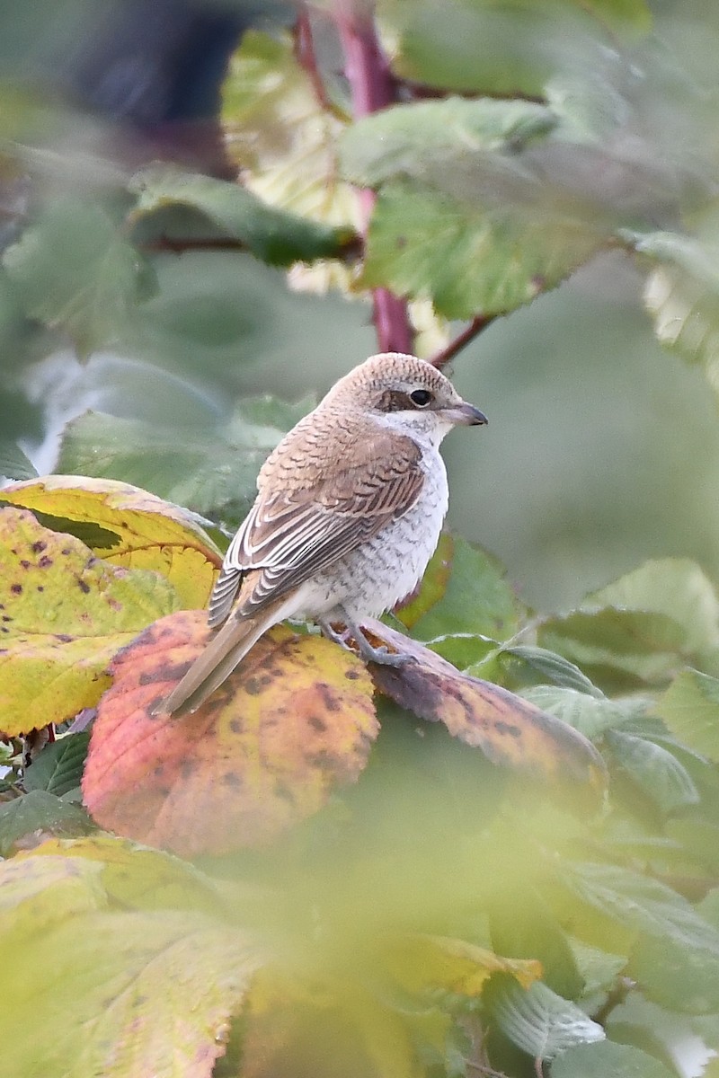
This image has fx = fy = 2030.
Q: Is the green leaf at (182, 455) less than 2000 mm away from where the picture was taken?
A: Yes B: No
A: A
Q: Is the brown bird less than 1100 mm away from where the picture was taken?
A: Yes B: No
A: A
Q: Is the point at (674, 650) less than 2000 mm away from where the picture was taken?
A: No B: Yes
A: B
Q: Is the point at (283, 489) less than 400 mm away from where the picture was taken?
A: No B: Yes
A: A
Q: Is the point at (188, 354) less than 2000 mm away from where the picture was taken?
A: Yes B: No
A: A
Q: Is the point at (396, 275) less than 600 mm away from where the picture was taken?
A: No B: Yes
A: A
